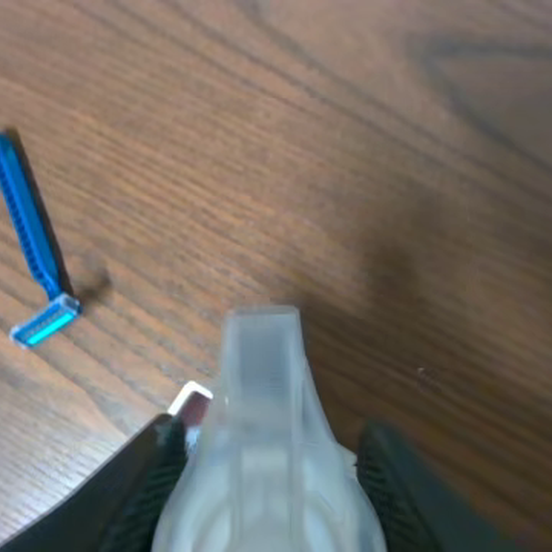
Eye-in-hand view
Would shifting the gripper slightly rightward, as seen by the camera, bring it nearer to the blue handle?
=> no
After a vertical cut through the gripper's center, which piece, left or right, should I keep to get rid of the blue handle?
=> right
